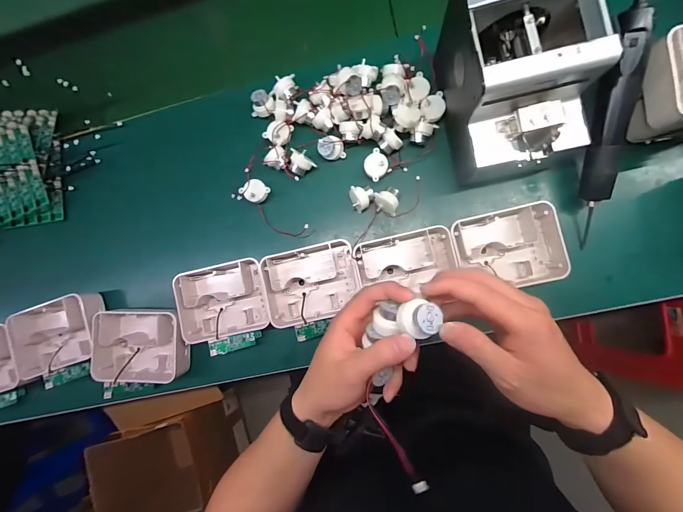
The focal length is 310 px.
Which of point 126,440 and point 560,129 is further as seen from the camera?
point 126,440

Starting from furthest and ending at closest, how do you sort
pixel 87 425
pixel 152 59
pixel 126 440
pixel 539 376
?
pixel 87 425, pixel 126 440, pixel 152 59, pixel 539 376

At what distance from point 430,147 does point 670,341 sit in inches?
27.07

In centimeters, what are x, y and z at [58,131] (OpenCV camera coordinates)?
(-45.9, -20.2, 51.0)

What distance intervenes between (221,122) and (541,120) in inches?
22.41

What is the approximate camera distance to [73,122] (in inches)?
20.21

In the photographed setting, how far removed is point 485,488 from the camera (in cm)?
42.7

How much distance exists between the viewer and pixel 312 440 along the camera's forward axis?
0.30 meters

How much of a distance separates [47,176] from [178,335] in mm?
338

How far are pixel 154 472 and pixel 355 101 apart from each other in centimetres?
129.7

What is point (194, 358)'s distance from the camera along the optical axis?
0.48 m

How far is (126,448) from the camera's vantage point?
0.97 m

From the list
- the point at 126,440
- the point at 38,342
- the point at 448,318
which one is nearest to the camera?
the point at 448,318

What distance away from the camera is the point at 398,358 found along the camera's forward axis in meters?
0.25

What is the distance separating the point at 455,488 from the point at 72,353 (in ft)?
2.02

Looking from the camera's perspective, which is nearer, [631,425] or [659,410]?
[631,425]

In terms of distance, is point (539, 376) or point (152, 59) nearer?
point (539, 376)

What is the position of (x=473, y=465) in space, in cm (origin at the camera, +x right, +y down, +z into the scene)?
(18.5, 29.5, 44.3)

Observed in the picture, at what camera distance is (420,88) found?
42.4 cm

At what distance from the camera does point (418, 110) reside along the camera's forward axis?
40.9 cm

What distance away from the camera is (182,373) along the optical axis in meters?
0.46

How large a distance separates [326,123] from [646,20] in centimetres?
35.9

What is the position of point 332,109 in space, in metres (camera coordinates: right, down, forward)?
(-0.012, -0.204, 0.435)
